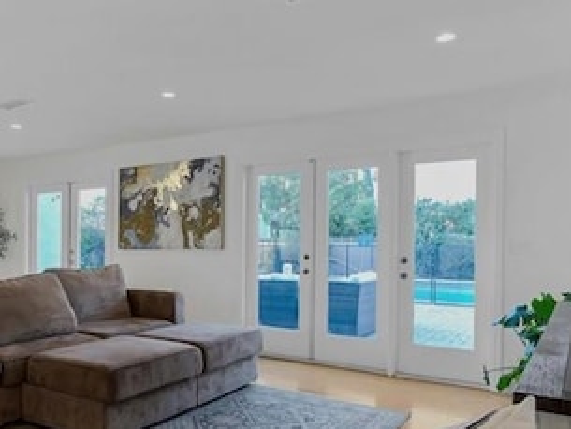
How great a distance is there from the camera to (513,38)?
11.5 ft

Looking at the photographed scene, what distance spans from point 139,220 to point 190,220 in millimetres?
733

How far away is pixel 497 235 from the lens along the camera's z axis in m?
4.43

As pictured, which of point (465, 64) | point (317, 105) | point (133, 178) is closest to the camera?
point (465, 64)

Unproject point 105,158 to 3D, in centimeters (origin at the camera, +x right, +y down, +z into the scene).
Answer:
(-221, -69, 650)

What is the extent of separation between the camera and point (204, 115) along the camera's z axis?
507 centimetres

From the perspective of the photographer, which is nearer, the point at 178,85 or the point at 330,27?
the point at 330,27

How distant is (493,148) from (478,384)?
181 centimetres

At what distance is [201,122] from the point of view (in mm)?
5363

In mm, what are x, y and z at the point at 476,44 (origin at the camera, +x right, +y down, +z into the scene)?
(1091, -997, 3565)

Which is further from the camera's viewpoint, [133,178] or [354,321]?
[133,178]

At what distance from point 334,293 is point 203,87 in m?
2.18

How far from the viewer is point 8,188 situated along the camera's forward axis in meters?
7.42

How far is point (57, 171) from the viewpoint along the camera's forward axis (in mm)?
6923

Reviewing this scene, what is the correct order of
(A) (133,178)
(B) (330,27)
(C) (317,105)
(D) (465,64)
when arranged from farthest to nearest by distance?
(A) (133,178)
(C) (317,105)
(D) (465,64)
(B) (330,27)

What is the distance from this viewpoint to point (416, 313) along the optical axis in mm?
4736

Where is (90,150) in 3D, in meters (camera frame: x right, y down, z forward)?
(-2.44, -0.79, 6.62)

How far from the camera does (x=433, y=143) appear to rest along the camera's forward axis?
4705mm

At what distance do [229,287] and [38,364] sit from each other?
109 inches

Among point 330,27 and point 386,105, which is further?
point 386,105

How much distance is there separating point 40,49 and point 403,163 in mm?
2992

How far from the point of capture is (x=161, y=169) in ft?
19.9

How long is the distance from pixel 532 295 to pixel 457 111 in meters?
1.49
